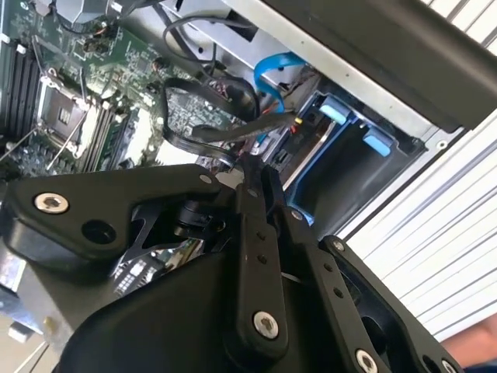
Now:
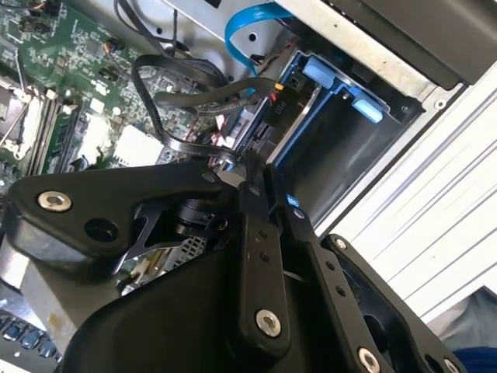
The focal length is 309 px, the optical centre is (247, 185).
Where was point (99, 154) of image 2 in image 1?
[144, 157]
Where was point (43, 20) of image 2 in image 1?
[103, 41]
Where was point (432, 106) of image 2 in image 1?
[435, 146]
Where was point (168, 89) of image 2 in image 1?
[206, 104]
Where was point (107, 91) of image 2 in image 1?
[153, 102]
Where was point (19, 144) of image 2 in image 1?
[77, 145]
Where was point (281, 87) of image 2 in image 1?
[300, 121]
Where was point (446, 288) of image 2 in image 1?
[469, 305]
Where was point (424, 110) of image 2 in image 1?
[427, 149]
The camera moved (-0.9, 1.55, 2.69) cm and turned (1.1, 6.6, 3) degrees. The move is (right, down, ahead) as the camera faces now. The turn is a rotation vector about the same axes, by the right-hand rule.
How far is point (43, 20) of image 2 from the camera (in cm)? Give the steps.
Match in image 1: (103, 41)
Lens distortion: small
Corrected for the turn = (103, 41) rotated by (-1.1, -6.6, -3) degrees = (51, 48)
Disparity in y = 48 - 20 = 28 px
Pixels from centre = 48 - 185 = -137 px
Depth = (focal length * move down - pixels from centre * move ahead) / disparity = (309 * 1.55 - (-137) * 2.69) / 28 = (478.95 - (-368.53)) / 28 = 847.48 / 28 = 30.3 cm
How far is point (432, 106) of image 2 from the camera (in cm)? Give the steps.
Match in image 1: (435, 146)
Lens distortion: small
Corrected for the turn = (435, 146) rotated by (-1.1, -6.6, -3) degrees = (387, 146)
Disparity in x = 387 - 432 = -45 px
Pixels from centre = 387 - 247 = 140 px
Depth = (focal length * move right - pixels from centre * move ahead) / disparity = (309 * (-0.9) - 140 * 2.69) / (-45) = (-278.1 - 376.6) / (-45) = -654.7 / (-45) = 14.5 cm
